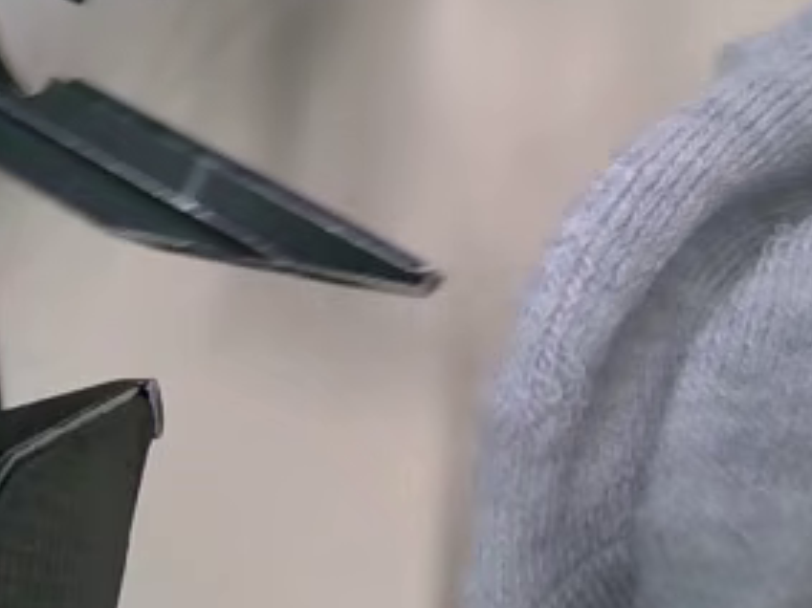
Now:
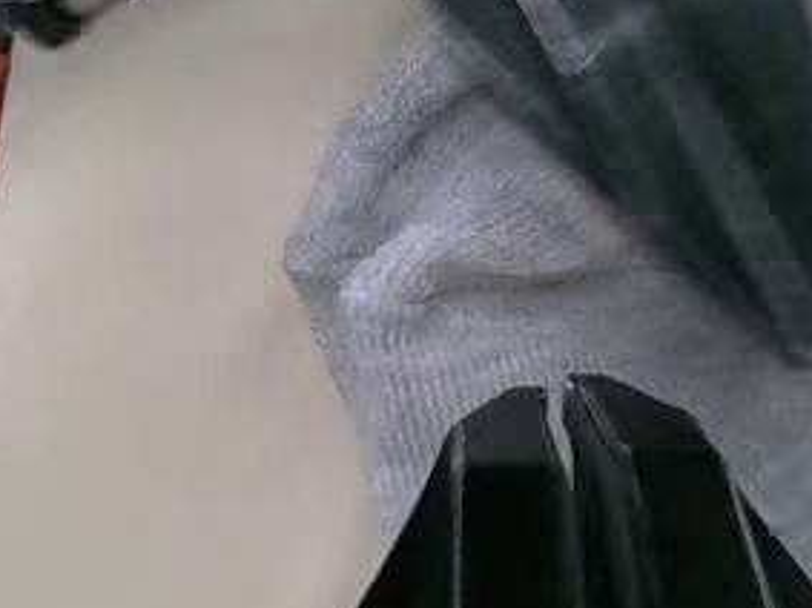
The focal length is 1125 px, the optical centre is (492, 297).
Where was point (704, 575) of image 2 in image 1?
on the gripper
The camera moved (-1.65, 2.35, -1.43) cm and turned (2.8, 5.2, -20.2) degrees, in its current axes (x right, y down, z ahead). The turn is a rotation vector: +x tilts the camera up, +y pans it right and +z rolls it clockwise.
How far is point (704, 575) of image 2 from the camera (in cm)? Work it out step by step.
In image 1: it moves with the camera, so can't triangulate
Depth by eye ≈ 6.7 cm
